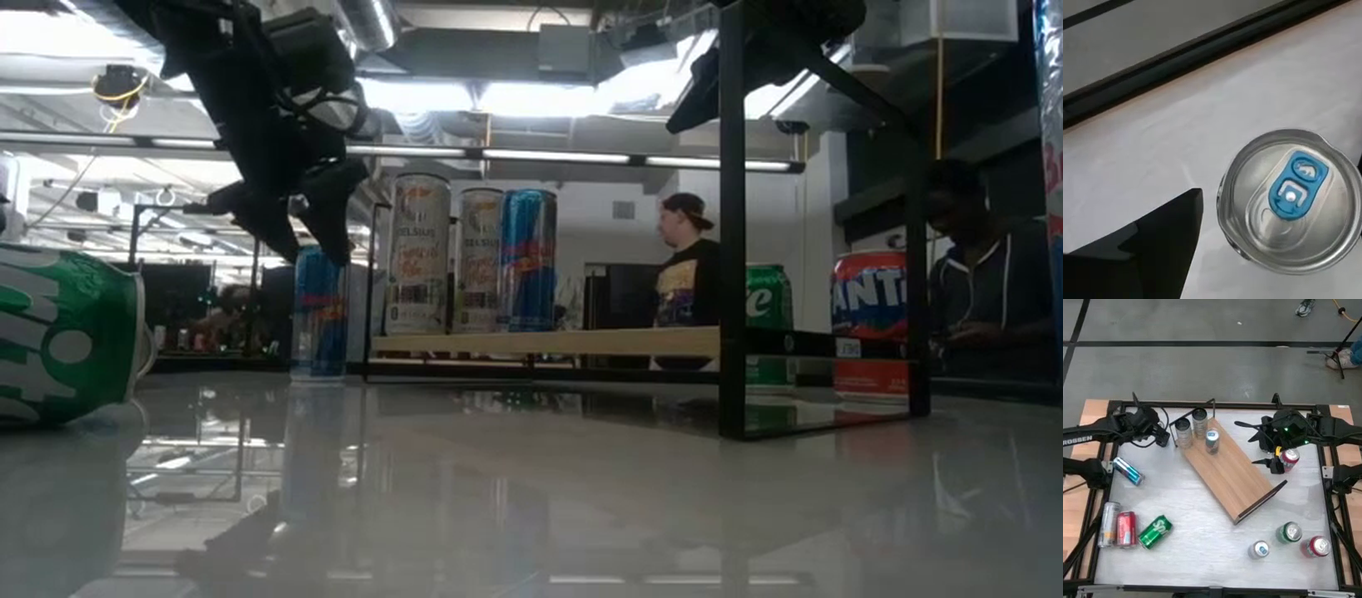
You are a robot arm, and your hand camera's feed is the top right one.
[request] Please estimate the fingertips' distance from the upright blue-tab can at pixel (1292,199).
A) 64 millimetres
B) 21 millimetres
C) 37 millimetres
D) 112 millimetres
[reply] B) 21 millimetres
